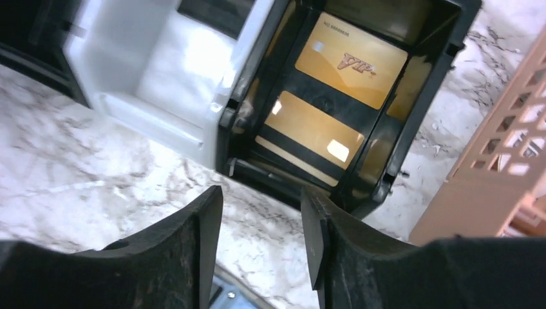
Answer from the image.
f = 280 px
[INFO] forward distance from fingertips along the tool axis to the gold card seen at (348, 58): 5.6 in
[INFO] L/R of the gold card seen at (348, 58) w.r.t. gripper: right
